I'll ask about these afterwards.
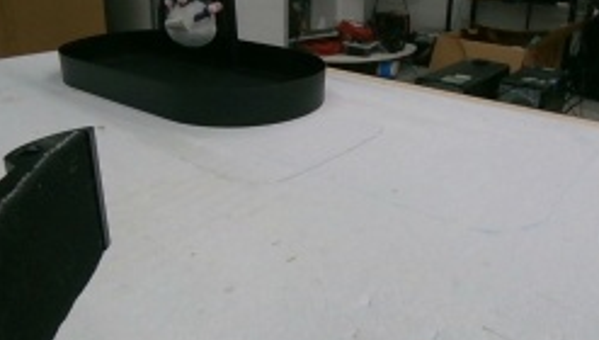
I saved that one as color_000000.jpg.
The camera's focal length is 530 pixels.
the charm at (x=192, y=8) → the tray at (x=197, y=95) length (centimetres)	14
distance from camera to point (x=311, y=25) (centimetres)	316
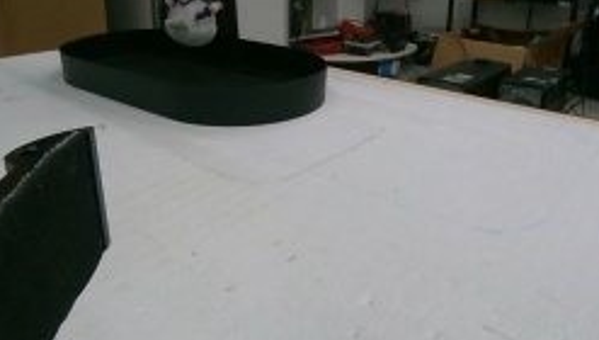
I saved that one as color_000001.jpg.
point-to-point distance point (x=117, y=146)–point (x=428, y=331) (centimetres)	25
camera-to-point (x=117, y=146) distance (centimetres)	36
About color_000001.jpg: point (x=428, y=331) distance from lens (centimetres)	20
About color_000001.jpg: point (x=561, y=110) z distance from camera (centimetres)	178
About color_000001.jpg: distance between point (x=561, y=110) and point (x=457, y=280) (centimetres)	178
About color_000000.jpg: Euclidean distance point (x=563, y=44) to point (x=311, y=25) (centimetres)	140
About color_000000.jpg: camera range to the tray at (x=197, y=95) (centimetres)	39
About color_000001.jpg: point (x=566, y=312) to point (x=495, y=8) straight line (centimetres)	322
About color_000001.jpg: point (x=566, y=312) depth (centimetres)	21
